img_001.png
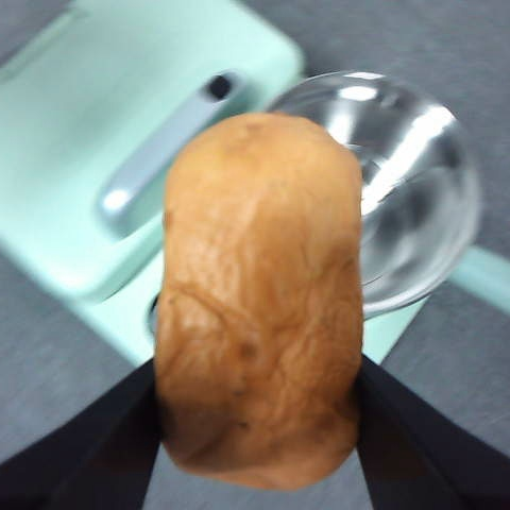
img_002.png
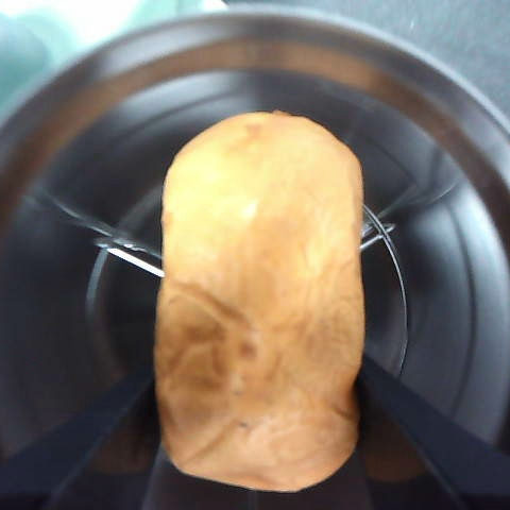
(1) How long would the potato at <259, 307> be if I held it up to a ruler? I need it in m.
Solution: 0.080
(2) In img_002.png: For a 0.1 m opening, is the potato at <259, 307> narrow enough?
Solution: yes
